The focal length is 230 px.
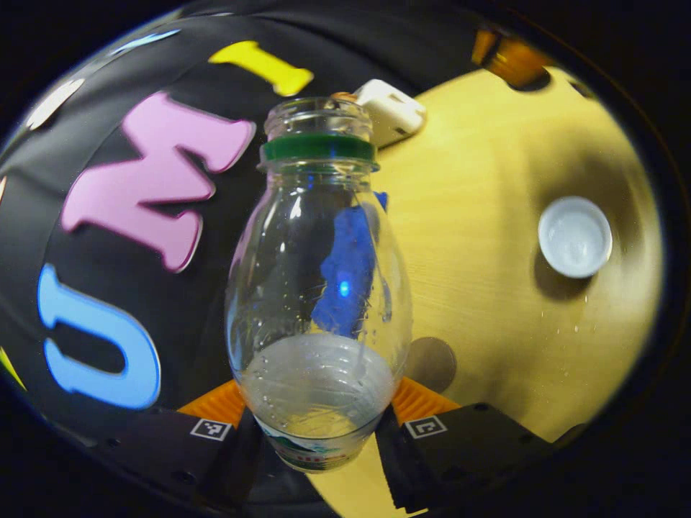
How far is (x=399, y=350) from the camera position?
0.078 metres

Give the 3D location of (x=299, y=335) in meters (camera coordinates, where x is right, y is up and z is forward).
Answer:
(-0.014, -0.028, 0.068)

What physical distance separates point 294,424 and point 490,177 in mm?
377

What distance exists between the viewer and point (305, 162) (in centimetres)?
6.6

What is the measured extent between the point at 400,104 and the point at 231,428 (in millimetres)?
594

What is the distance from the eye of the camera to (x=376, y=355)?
7.3cm

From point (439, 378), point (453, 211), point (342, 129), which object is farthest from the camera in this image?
point (453, 211)

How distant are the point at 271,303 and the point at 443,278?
0.271m

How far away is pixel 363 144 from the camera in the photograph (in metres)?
0.068

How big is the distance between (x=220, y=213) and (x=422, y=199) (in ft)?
1.161

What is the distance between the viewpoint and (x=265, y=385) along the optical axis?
6.9cm

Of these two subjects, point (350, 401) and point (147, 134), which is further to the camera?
point (147, 134)

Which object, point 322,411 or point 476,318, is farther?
point 476,318

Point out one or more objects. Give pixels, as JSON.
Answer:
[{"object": "uncapped water bottle", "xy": [318, 288]}]

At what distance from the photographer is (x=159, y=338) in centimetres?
28.7

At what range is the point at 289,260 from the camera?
68mm

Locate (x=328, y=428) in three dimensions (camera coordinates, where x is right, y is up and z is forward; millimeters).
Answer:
(-3, -78, 69)

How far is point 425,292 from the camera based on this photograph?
0.996 ft
